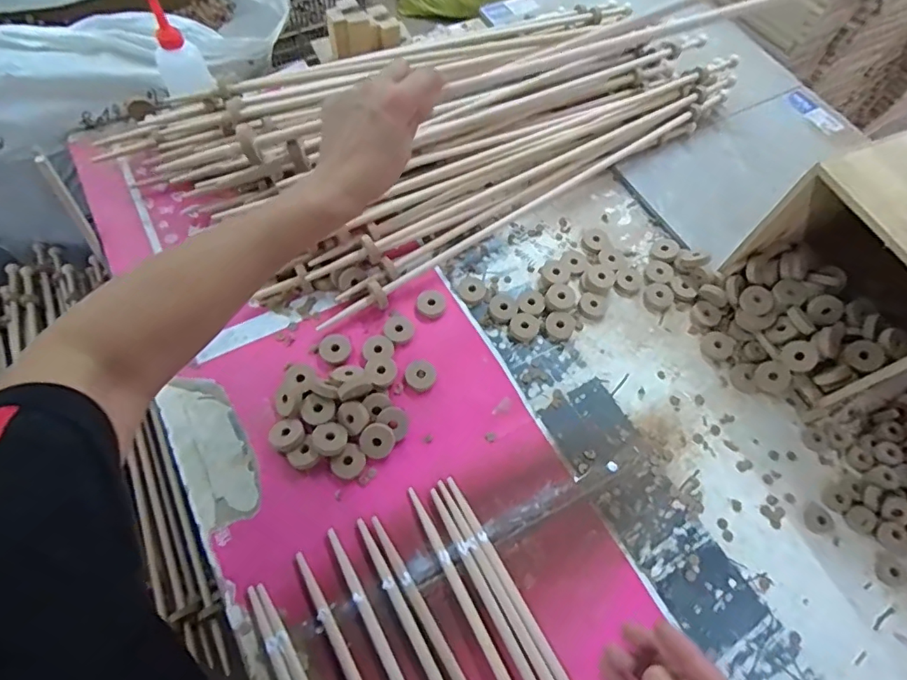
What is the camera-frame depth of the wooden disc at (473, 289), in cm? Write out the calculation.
Edge pixels: (461, 280), (483, 300)
True size parallel to the image plane ≈ 3.7 cm
Size in pixels = √((483 − 461)² + (300 − 280)²) = 30 px
Focal length ≈ 510 px
Distance = focal length × true size ÷ size in pixels = 510 × 3.7 ÷ 30 = 62.9 cm
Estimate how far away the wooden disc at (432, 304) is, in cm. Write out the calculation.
Edge pixels: (415, 304), (446, 304)
True size parallel to the image plane ≈ 3.7 cm
Size in pixels = 446 − 415 = 31 px
Distance = focal length × true size ÷ size in pixels = 510 × 3.7 ÷ 31 = 60.9 cm
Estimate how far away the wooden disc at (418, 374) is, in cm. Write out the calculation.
Edge pixels: (420, 359), (420, 393)
True size parallel to the image plane ≈ 3.8 cm
Size in pixels = 393 − 359 = 34 px
Distance = focal length × true size ÷ size in pixels = 510 × 3.8 ÷ 34 = 57.0 cm
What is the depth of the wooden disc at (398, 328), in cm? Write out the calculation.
Edge pixels: (387, 319), (411, 339)
True size parallel to the image plane ≈ 3.7 cm
Size in pixels = √((411 − 387)² + (339 − 319)²) = 31 px
Distance = focal length × true size ÷ size in pixels = 510 × 3.7 ÷ 31 = 60.9 cm
